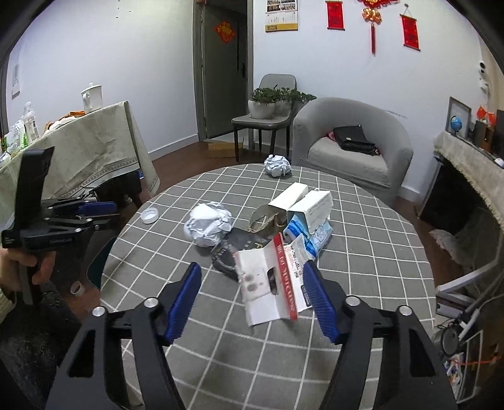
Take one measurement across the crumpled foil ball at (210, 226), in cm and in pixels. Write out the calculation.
True size ≈ 4.8 cm
Opposite edges: (192, 209), (221, 236)
Size in the image = √((221 - 192)² + (236 - 209)²) = 40 px
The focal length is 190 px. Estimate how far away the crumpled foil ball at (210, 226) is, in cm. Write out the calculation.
Depth = focal length · true size / size in the image = 190 · 4.8 / 40 = 22.8 cm
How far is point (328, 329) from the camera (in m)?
0.07
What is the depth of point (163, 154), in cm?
205.8
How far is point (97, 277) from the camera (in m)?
0.49
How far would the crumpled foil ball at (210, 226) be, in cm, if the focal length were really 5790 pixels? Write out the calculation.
Depth = focal length · true size / size in the image = 5790 · 4.8 / 40 = 694.8 cm
